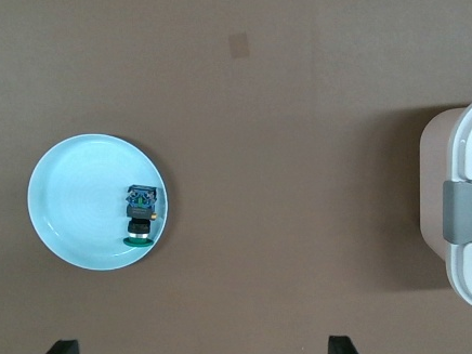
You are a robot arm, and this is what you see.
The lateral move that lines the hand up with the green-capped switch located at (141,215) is 10.9 cm left.
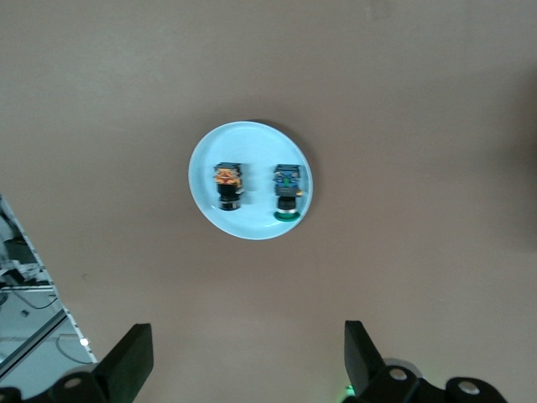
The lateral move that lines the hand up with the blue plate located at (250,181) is 2.2 cm left.
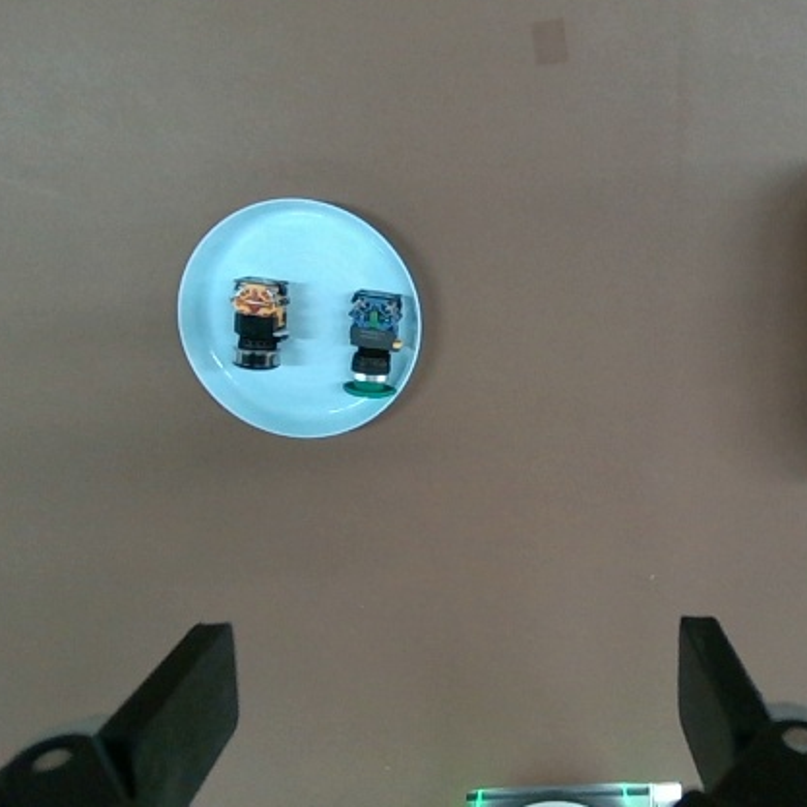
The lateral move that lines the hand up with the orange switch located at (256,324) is 17.7 cm left.
